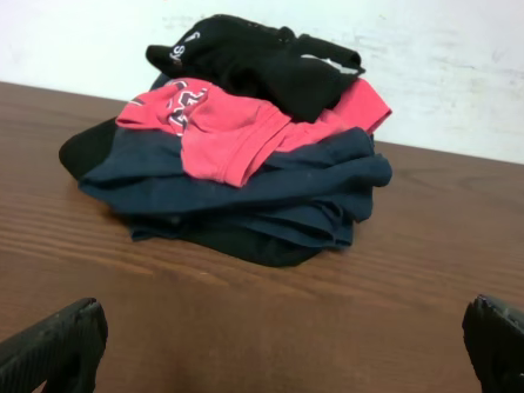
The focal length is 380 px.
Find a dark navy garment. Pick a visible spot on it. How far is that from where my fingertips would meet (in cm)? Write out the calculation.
Where the fingertips would meet: pixel (283, 316), depth ≈ 9.5 cm
Dark navy garment: pixel (303, 198), depth ≈ 31.6 cm
Forward = object depth - fingertip depth = 31.6 - 9.5 = 22.1 cm
Right of the fingertips ≈ 1.4 cm
Down from the fingertips ≈ -2.0 cm
Total distance = √(forward² + right² + down²) = √(22.1² + 1.4² + (-2.0)²) = 22.2 cm
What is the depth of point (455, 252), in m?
0.405
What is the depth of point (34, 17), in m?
0.551
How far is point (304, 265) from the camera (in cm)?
35.5
